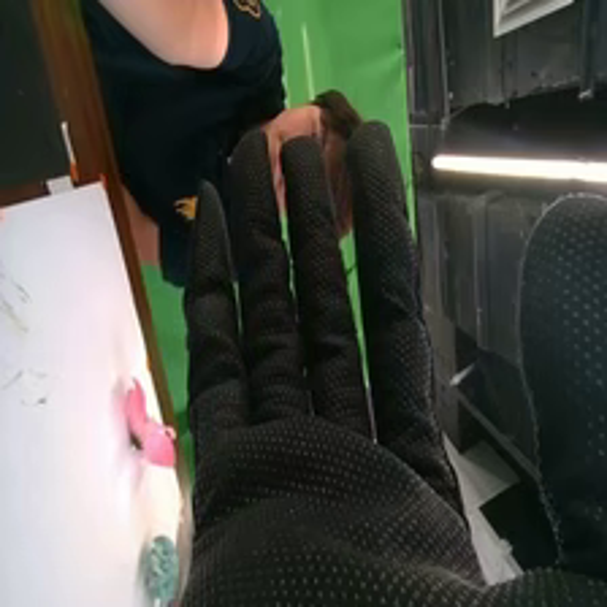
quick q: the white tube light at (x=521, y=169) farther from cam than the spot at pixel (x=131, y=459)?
Yes
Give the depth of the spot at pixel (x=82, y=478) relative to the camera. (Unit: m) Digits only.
0.264
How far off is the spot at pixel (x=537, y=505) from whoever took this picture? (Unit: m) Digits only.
2.790
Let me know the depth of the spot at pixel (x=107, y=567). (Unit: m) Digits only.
0.279
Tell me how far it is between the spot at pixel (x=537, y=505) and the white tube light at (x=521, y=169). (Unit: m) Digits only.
1.977
